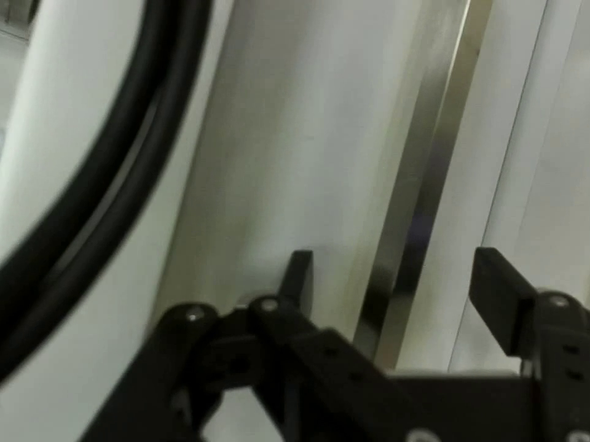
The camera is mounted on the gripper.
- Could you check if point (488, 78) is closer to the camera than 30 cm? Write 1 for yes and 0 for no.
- 1
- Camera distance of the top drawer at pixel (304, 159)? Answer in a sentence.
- From the lens, the top drawer at pixel (304, 159) is about 16 cm away.
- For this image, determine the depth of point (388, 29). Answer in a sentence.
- Measured from the camera, point (388, 29) is 17 cm away.
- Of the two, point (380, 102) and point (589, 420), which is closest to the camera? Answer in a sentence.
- When point (380, 102) and point (589, 420) are compared by distance to the camera, the closer is point (589, 420).
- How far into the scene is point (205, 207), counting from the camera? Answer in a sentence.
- The picture puts point (205, 207) at a depth of 14 cm.
